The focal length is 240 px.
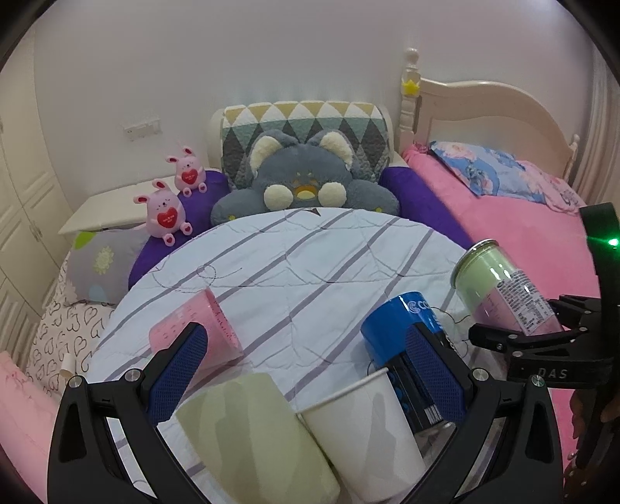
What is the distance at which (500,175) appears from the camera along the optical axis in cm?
75.9

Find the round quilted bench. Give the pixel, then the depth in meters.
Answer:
[310, 271], 0.280 meters

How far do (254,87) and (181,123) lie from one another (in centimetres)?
38.4

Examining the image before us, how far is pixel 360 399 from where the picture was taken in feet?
0.395

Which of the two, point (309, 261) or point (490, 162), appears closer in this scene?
point (309, 261)

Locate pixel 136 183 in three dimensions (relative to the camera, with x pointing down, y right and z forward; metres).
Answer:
(-0.411, -0.971, 1.089)

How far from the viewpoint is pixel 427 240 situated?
1.038 ft

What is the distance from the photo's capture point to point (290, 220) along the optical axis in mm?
352

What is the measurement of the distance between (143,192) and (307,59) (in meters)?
1.001

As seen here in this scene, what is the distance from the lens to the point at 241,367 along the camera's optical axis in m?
0.197

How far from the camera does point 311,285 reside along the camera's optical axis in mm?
266

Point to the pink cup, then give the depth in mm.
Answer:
(217, 329), 170 mm

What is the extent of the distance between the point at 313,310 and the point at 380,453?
15.9 cm

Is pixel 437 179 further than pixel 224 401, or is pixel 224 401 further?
pixel 437 179

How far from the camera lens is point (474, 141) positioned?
3.031 feet

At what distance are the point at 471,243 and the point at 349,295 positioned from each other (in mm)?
492

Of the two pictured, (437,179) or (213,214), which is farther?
(437,179)

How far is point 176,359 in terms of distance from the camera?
7.8cm

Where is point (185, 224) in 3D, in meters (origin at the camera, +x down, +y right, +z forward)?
(-0.080, -0.309, 0.563)
